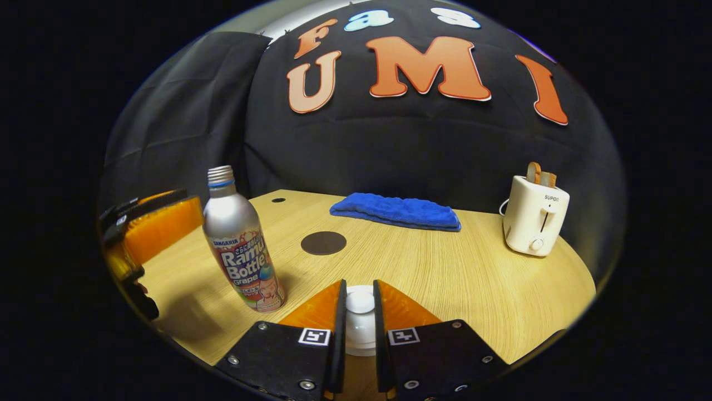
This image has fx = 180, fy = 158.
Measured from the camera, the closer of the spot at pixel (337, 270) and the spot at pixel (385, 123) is the spot at pixel (337, 270).
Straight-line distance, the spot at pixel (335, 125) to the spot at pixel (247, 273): 53.6 cm.
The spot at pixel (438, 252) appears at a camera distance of 29.5 cm.
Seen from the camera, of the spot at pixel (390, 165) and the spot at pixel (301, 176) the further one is the spot at pixel (301, 176).
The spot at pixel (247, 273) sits 15.0 cm from the camera.
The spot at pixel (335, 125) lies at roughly 51.1 cm from the camera.
